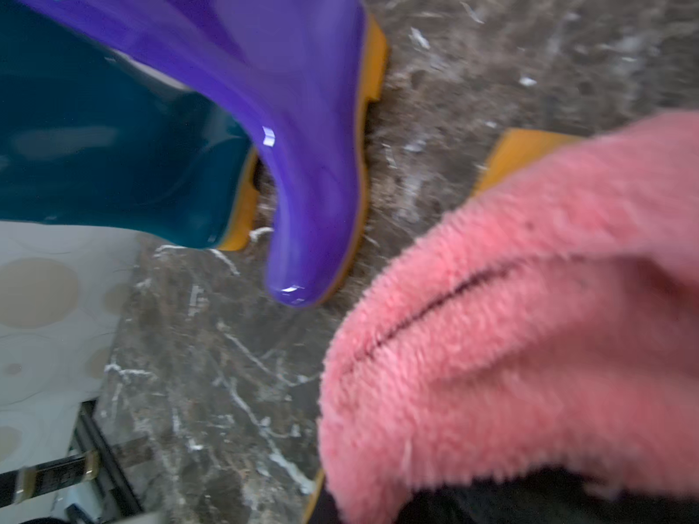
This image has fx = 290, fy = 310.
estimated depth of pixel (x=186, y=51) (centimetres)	16.7
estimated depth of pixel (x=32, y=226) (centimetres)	48.0
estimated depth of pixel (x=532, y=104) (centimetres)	17.8
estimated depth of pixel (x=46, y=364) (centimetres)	51.5
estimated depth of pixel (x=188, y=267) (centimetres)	41.0
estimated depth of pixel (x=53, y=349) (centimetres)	51.8
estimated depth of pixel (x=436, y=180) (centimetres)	21.0
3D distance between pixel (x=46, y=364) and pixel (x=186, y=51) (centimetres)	59.4
